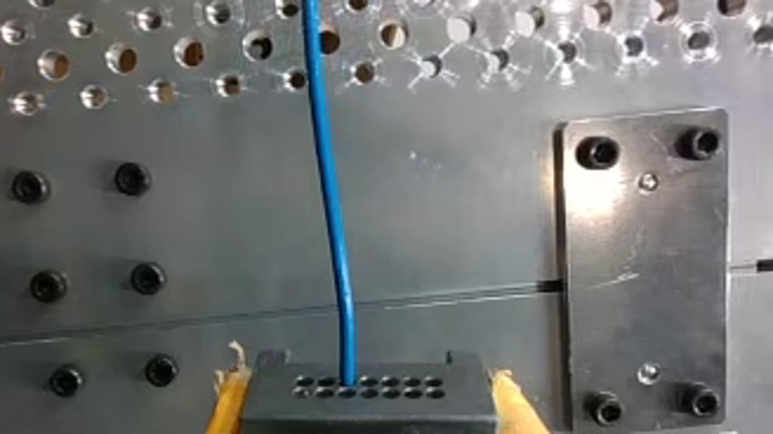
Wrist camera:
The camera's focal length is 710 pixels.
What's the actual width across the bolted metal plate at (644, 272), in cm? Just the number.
5
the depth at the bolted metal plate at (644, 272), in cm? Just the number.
22
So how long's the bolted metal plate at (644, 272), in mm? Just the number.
100
